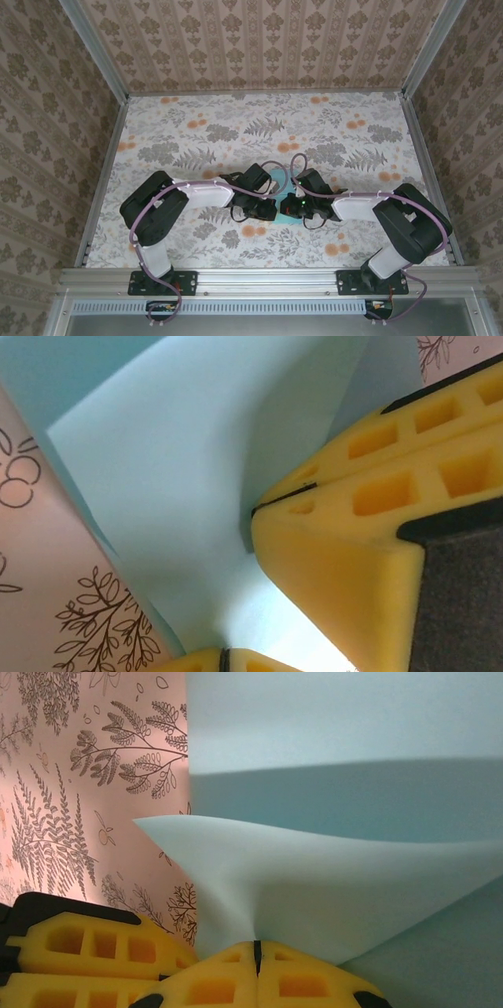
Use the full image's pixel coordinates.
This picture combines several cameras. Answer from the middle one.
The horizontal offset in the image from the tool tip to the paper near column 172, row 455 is 1 centimetre left.
